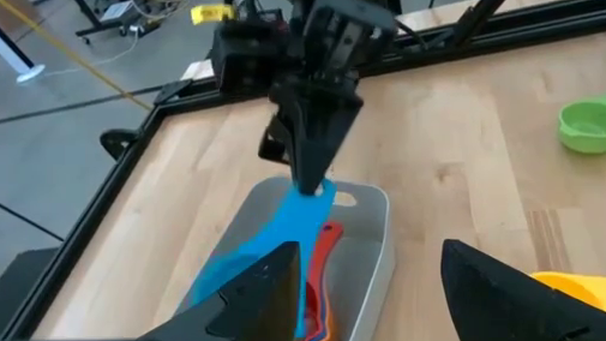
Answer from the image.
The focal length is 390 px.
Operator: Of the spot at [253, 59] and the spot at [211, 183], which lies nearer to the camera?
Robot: the spot at [253, 59]
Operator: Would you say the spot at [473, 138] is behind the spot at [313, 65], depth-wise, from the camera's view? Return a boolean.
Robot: true
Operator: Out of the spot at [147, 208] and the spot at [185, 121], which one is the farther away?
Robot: the spot at [185, 121]
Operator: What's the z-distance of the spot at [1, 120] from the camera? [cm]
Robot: 376.7 cm
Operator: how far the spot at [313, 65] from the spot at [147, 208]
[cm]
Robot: 37.5 cm
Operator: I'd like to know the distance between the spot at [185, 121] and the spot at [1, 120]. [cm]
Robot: 399.1 cm
